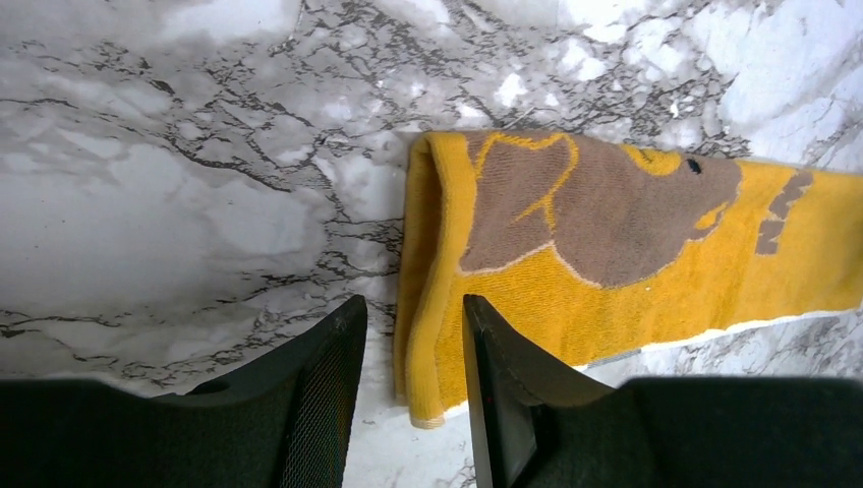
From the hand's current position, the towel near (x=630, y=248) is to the right.
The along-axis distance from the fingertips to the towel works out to 7 centimeters.
